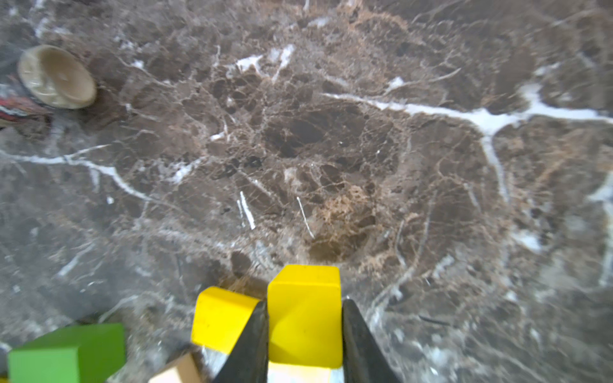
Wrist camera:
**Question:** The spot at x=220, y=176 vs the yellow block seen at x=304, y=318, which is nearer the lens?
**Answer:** The yellow block seen at x=304, y=318.

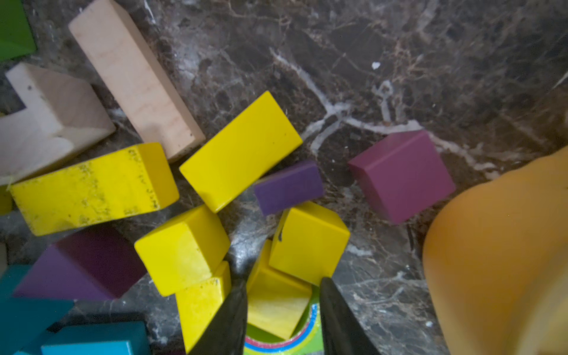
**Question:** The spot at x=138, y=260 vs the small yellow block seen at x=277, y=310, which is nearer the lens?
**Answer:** The small yellow block seen at x=277, y=310.

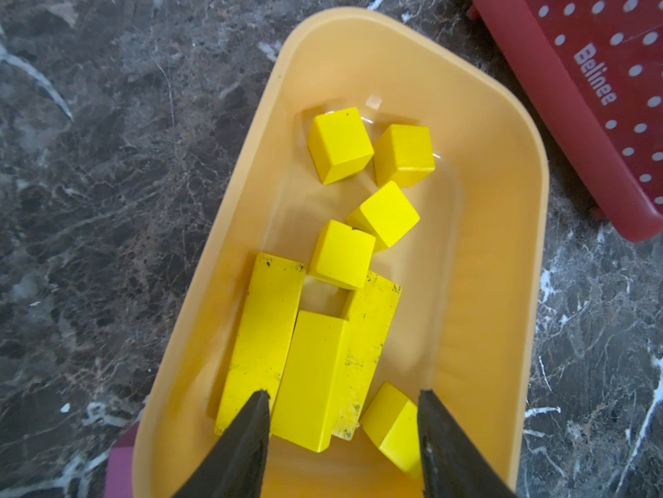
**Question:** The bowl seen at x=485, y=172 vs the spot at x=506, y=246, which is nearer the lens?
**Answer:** The spot at x=506, y=246.

